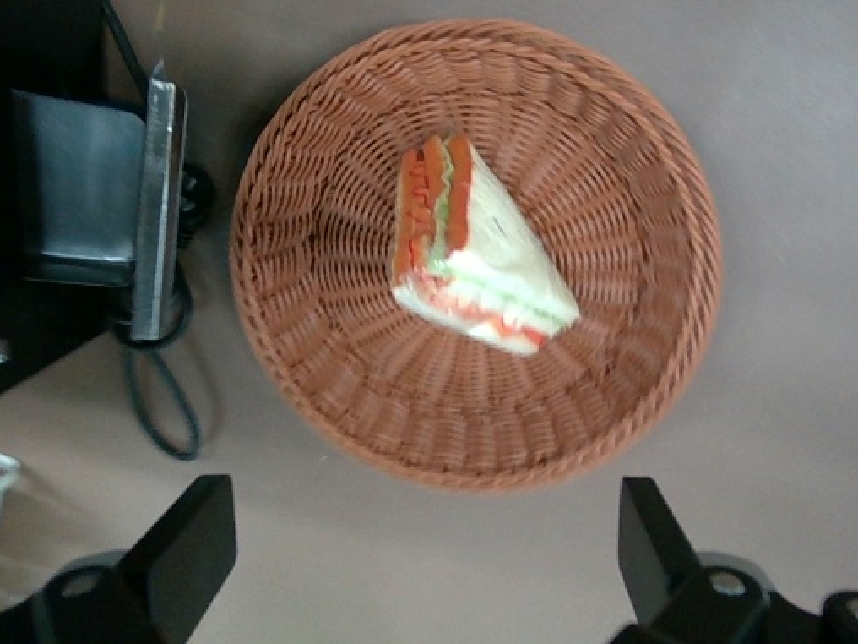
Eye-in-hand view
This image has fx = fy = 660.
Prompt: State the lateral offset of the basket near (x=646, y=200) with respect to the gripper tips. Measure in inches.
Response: 4.5 inches right

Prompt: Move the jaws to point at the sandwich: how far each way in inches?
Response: 0.4 inches right; 1.5 inches up

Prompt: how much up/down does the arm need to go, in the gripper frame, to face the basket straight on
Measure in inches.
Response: 2.3 inches up

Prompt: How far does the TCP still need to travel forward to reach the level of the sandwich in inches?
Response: 6.1 inches

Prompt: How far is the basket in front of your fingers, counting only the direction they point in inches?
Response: 9.7 inches

